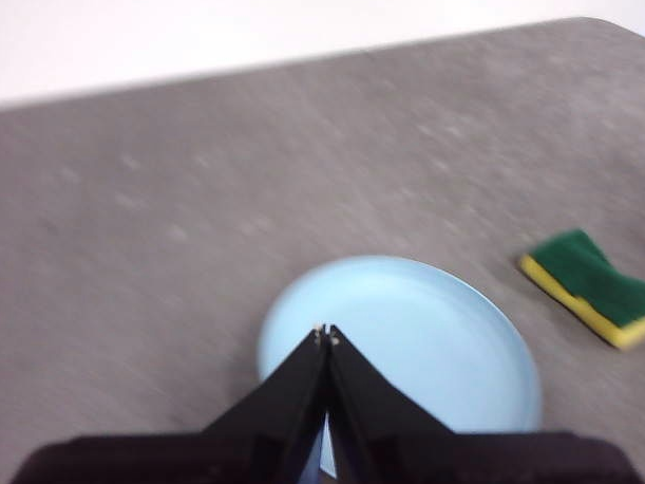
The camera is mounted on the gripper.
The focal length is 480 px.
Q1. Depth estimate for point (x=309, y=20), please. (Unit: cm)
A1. Approximately 76.1 centimetres.

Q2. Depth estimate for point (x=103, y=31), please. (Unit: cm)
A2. Approximately 65.0 centimetres.

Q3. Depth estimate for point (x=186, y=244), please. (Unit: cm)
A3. Approximately 47.7 centimetres.

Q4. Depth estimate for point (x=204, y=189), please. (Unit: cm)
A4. Approximately 54.4 centimetres.

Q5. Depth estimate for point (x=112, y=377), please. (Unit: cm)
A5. Approximately 36.6 centimetres.

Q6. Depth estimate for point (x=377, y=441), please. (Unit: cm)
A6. Approximately 7.1 centimetres.

